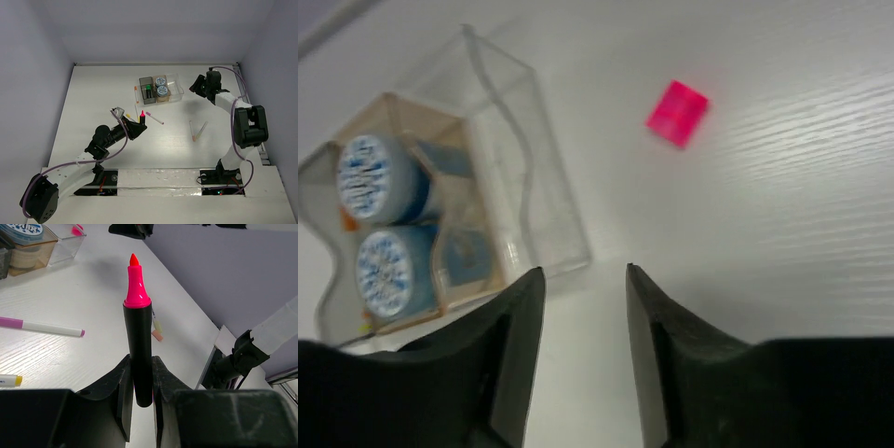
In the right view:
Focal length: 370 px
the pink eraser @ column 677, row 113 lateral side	right
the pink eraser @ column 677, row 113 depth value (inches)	8.4
